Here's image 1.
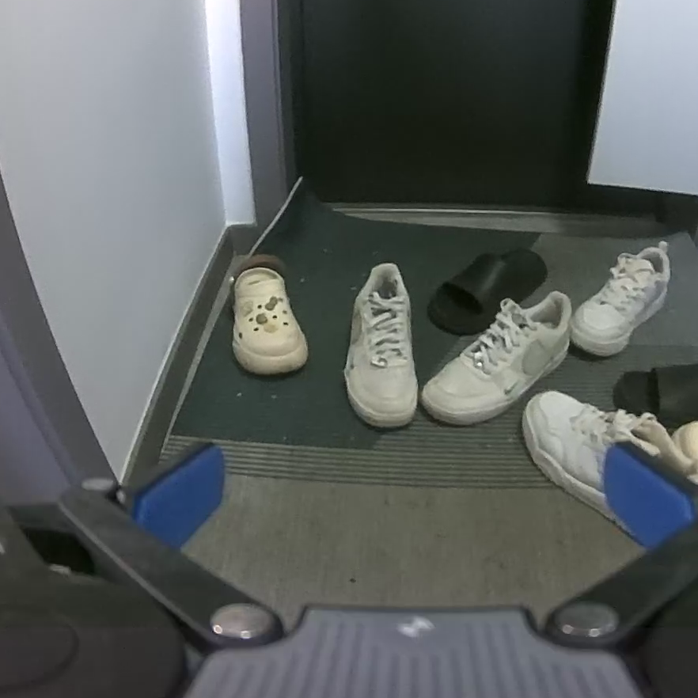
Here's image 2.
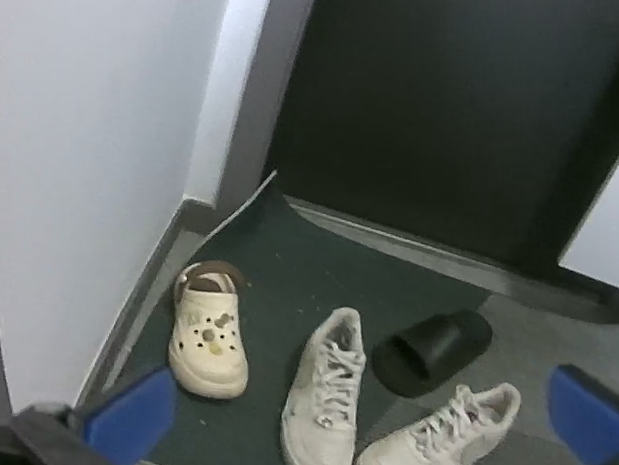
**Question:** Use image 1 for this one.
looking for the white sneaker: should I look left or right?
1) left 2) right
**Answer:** 2) right

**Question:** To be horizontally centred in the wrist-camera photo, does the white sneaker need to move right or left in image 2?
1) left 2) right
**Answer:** 1) left

